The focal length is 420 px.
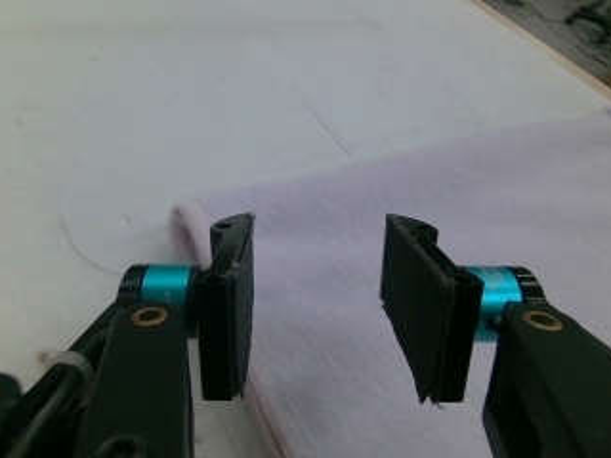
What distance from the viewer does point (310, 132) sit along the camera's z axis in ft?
0.76

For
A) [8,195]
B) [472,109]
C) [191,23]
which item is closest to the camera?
[8,195]

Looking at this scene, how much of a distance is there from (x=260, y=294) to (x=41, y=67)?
16.3cm

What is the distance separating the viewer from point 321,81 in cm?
27.1

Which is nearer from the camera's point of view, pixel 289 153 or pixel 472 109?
pixel 289 153

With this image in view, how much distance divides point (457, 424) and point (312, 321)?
2.44 inches

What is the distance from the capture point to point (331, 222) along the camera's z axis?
190 millimetres

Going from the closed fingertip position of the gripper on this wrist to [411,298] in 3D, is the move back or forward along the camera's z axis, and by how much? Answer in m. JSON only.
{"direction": "back", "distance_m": 0.024}

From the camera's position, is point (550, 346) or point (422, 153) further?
point (422, 153)

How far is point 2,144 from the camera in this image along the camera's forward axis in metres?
0.16

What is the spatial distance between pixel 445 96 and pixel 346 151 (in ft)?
0.41

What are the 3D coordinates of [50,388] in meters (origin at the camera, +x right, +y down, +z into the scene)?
(-0.037, 0.023, 0.058)

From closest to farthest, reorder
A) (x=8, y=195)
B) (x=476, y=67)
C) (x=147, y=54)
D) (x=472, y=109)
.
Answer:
(x=8, y=195) → (x=147, y=54) → (x=472, y=109) → (x=476, y=67)

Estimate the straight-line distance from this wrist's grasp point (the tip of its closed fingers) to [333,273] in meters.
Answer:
0.06

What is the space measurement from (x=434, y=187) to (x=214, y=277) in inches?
7.04

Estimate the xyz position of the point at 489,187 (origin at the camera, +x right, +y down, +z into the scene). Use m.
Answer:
(0.105, -0.023, 0.243)

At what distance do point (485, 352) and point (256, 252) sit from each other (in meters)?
0.10

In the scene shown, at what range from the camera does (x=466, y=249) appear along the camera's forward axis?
0.21m

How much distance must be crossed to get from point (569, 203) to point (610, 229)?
0.03m

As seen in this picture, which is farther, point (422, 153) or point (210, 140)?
point (422, 153)

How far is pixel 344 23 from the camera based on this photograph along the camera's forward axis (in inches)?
13.37

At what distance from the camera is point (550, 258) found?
8.77 inches

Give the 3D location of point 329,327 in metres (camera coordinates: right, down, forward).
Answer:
(0.009, 0.037, 0.158)

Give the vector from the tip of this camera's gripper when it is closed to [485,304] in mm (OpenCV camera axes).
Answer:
(31, 7, -34)

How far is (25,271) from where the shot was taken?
134 millimetres

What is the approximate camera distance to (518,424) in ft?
0.22

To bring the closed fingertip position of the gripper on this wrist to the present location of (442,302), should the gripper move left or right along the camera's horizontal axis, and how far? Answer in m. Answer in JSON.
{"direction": "right", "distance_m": 0.022}
